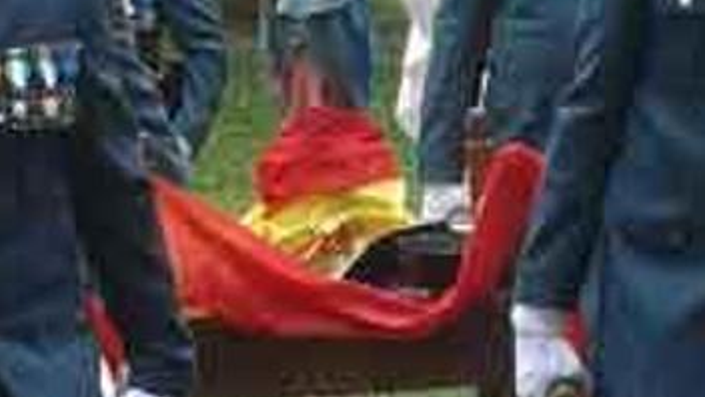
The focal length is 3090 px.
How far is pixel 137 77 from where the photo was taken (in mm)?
4990

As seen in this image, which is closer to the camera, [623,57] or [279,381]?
[623,57]

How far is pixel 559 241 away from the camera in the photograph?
16.0ft

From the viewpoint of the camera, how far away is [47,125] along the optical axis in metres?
4.42

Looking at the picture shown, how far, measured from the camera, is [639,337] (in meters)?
4.80

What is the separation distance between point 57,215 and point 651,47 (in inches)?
38.1

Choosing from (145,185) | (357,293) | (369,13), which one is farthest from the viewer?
(369,13)

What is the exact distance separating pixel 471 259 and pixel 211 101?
136cm

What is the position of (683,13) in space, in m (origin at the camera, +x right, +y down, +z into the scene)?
(0.50, -0.28, 4.69)

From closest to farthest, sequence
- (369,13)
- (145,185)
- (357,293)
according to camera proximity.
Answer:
(145,185) < (357,293) < (369,13)

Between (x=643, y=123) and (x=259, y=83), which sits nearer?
(x=643, y=123)

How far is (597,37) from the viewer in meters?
4.77

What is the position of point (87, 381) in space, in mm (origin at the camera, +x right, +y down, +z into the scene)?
(-385, 266, 4496)

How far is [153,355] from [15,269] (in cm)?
30

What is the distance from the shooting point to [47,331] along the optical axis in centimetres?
445

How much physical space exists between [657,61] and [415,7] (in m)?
3.87

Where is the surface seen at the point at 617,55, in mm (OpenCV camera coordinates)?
(410, -221, 4764)

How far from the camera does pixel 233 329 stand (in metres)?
6.19

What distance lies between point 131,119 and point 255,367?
5.75ft

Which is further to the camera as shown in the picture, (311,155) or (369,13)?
(369,13)

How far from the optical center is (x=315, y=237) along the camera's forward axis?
264 inches

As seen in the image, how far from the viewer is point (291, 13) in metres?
14.6

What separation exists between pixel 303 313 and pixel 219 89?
1.42 meters
